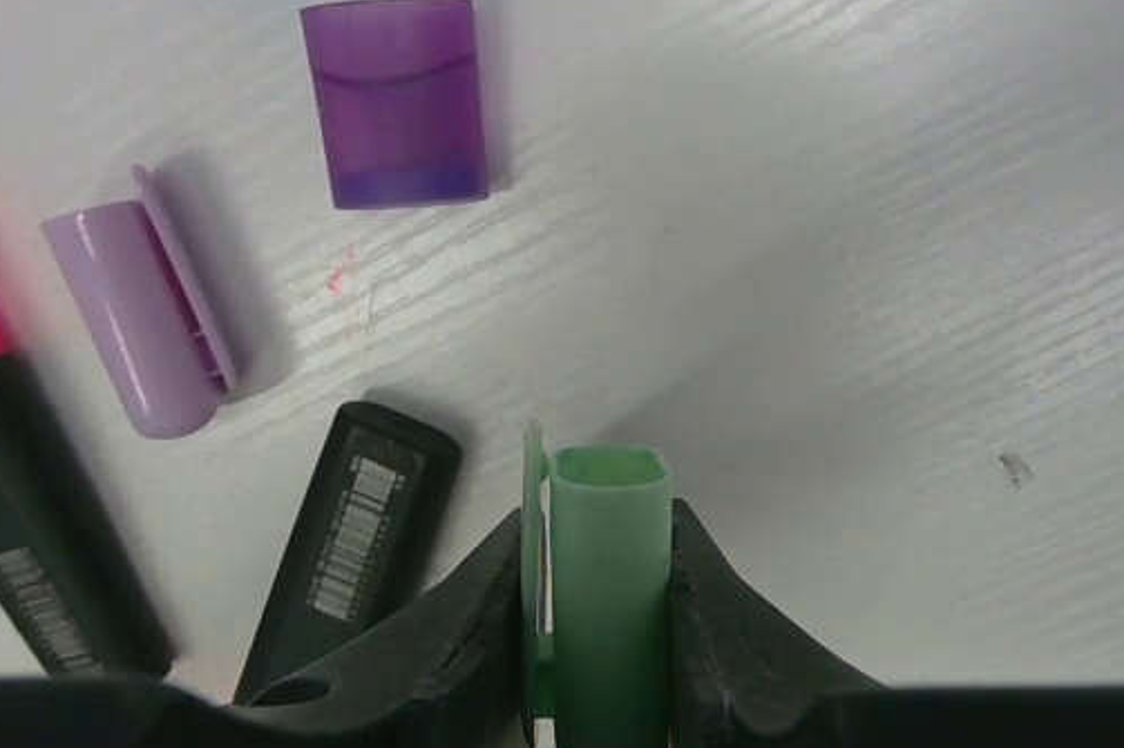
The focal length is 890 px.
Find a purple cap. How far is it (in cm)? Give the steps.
Pixel: (392, 59)
Opposite edges: (319, 109), (479, 94)
Apparent size = √((479 - 319)² + (109 - 94)²) = 161 px
Physical size ≈ 2.5 cm
Distance from the camera = focal length × physical size / apparent size = 890 × 2.5 / 161 = 13.8 cm
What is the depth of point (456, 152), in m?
0.139
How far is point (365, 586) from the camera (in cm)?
16.2
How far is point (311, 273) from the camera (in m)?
0.157
